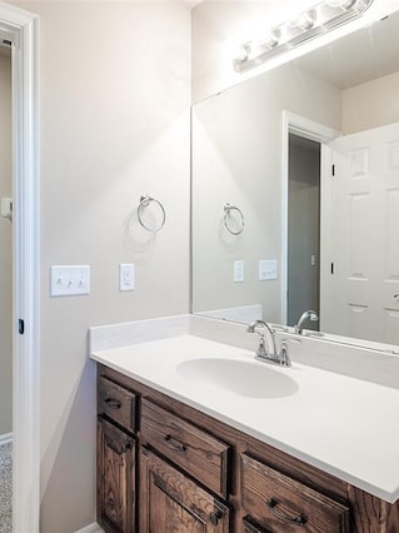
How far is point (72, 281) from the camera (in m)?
1.578
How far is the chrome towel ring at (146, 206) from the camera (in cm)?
181.1
